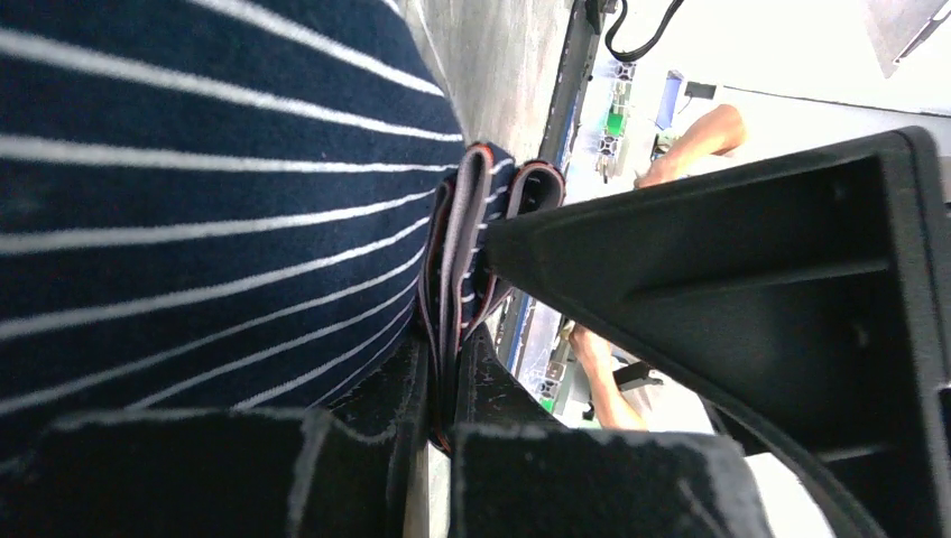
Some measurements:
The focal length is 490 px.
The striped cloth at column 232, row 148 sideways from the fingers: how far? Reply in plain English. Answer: Seen from the wrist camera, the striped cloth at column 232, row 148 is offset from the fingertips by 27 mm left.
